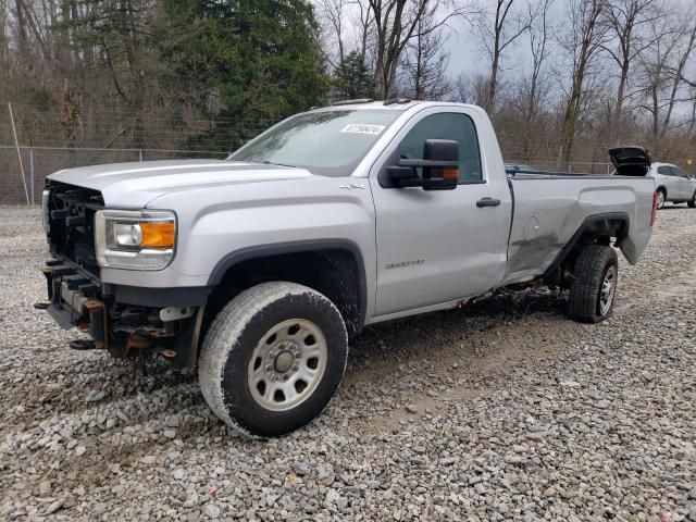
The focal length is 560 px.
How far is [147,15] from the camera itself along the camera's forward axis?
1814 cm

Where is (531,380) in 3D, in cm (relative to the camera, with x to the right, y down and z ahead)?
(134, 87, 407)

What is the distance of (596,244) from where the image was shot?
571cm

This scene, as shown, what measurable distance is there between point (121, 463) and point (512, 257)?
10.5 ft

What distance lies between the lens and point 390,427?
336 cm

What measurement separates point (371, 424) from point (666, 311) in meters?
4.18

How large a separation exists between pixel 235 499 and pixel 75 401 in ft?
4.91

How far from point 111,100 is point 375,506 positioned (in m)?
18.7

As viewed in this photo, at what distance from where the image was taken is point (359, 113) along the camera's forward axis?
4.15 meters

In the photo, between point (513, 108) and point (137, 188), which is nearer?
point (137, 188)

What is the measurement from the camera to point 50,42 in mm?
18797

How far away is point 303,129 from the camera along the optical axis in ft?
14.2

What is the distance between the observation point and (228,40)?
57.4ft

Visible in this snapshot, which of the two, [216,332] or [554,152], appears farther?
[554,152]

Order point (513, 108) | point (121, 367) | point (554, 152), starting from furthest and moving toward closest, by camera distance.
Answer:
point (513, 108)
point (554, 152)
point (121, 367)

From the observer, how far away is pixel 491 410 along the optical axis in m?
3.57

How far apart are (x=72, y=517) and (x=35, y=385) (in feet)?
5.03

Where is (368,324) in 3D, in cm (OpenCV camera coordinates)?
(13, 42, 368)

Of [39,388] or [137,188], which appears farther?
[39,388]

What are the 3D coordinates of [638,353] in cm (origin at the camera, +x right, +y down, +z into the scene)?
(241, 77, 463)

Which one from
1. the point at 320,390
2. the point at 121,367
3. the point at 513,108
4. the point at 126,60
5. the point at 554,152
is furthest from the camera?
the point at 513,108

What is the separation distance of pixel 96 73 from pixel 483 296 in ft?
59.0

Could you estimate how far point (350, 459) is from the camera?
2980 mm
